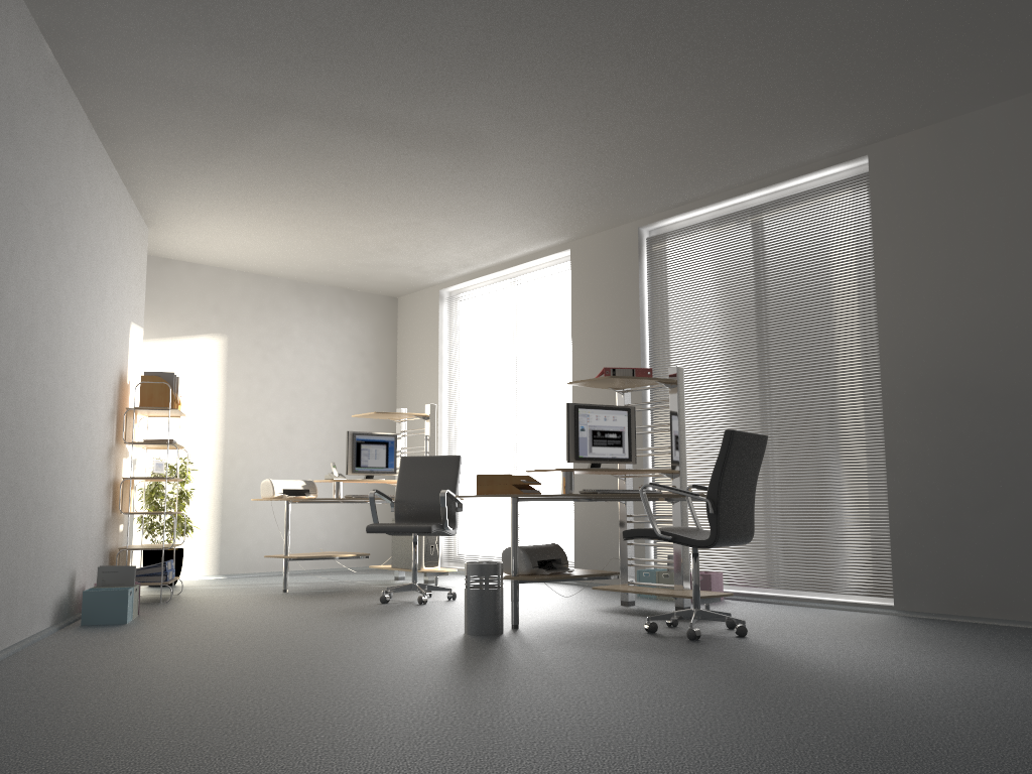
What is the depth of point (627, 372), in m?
5.838
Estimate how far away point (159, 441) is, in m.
6.771
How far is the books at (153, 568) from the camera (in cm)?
656.7
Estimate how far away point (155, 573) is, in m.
6.525
